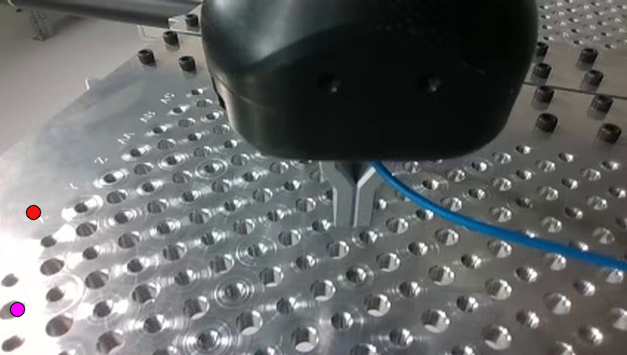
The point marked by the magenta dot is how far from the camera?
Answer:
158 millimetres.
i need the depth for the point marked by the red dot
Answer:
193 millimetres.
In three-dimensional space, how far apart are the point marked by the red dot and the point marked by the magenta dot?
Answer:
50 millimetres.
